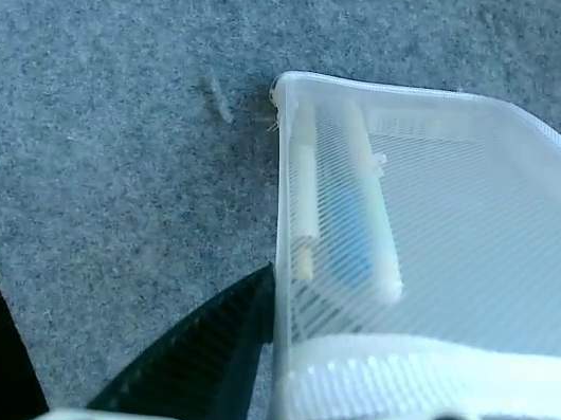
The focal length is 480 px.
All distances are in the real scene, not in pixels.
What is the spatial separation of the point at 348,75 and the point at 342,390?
0.227 metres

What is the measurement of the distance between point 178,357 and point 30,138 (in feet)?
0.742

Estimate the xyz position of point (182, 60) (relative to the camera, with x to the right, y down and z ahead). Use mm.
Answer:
(-57, -86, 279)

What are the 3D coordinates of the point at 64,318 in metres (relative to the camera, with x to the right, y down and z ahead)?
(-0.123, 0.062, 0.275)

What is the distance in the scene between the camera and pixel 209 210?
28.2 centimetres

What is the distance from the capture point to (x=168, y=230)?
11.03 inches

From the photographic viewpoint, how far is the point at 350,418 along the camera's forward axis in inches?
3.25

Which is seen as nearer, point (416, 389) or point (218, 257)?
point (416, 389)

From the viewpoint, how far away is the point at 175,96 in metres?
0.281

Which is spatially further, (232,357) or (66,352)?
(66,352)

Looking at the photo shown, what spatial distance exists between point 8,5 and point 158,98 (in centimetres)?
9.7

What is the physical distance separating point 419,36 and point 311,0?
0.218ft

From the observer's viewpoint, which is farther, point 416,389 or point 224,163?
point 224,163

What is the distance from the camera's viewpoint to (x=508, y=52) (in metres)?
0.288

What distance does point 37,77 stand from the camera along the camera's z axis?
274 millimetres

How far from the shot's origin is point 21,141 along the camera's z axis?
0.902 feet

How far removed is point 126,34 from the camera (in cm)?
27.5

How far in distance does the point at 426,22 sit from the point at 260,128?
115mm

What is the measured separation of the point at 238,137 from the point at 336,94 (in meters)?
0.066

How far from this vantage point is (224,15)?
0.280 metres

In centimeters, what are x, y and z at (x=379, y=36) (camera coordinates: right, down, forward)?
(5.8, -10.1, 28.0)
